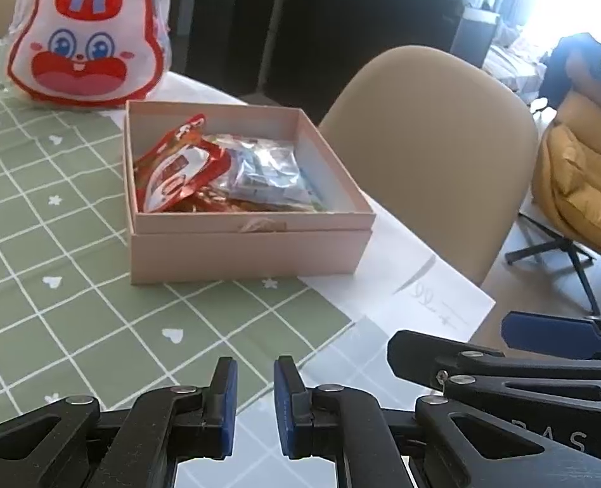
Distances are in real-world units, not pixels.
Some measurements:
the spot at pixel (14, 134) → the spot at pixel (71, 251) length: 23 centimeters.
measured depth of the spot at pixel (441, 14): 182 centimeters.
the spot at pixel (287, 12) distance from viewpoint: 235 centimeters.
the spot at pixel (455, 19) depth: 179 centimeters.
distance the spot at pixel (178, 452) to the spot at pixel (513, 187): 73 centimeters.
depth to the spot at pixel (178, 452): 9 centimeters.
